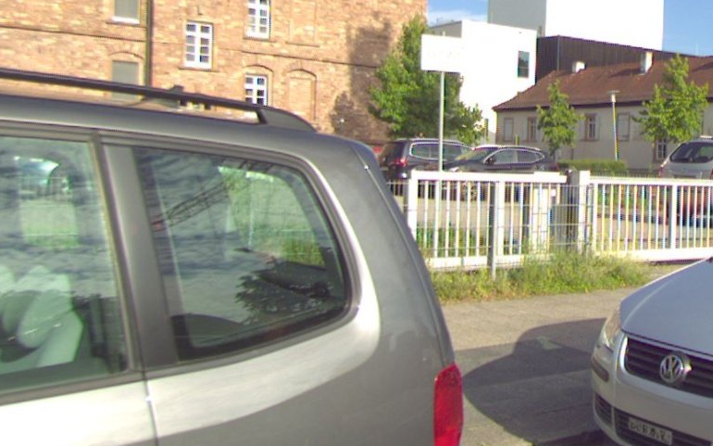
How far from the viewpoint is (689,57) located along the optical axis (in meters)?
61.9

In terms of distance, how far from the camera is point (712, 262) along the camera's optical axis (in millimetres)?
4646

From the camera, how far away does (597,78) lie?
227 feet

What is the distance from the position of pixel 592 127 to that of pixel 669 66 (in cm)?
1519

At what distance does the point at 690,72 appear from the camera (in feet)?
198

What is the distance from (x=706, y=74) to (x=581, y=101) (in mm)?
11210

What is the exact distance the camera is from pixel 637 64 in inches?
2628

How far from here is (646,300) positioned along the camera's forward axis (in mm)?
4382

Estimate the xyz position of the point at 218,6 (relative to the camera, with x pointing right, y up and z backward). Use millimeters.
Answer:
(-6203, 9810, -45042)

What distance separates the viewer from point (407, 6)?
4988 cm

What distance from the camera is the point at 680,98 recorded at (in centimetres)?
5186

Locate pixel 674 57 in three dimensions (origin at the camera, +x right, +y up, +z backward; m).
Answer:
(18.98, 9.54, -52.40)

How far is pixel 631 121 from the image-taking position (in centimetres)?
6320

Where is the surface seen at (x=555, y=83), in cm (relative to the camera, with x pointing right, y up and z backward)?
(1393, 941, -6310)

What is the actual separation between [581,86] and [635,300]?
68658 mm
